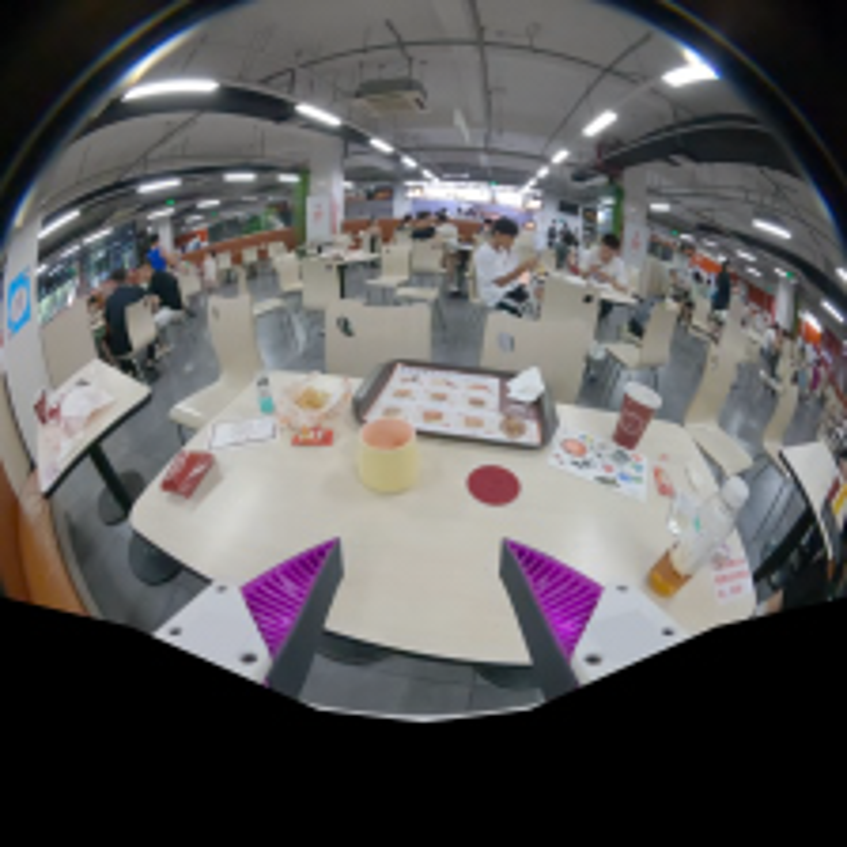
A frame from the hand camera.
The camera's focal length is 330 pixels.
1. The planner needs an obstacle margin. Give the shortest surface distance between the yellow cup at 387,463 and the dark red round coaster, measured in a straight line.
8.4cm
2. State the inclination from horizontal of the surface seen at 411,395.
2°
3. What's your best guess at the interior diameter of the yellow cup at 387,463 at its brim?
7.8cm
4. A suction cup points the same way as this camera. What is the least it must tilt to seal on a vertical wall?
36°
